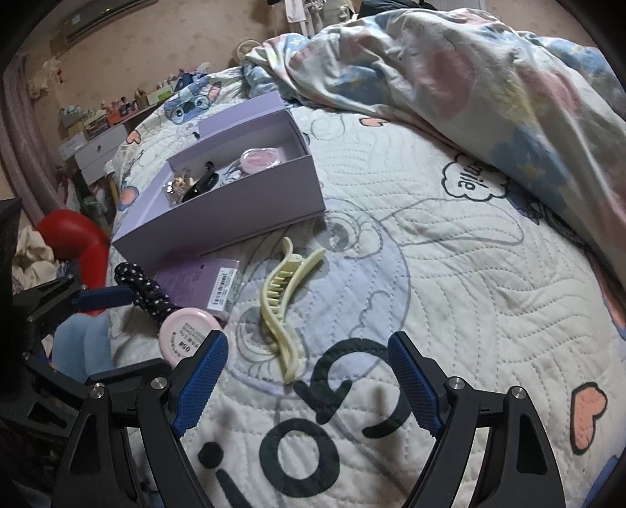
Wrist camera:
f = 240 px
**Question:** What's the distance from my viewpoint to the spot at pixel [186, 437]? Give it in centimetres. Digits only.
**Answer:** 11.5

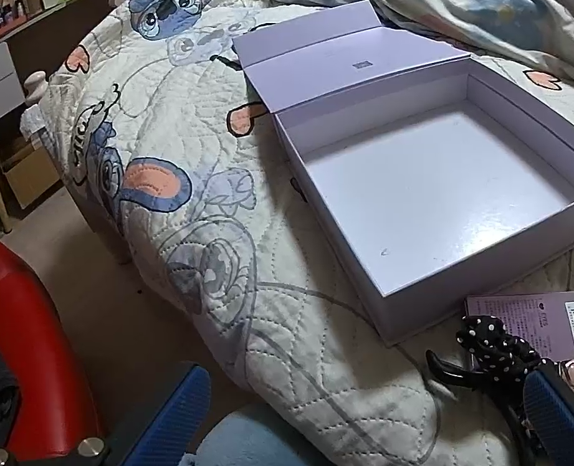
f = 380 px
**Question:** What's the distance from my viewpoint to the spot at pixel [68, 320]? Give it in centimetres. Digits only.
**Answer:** 93.7

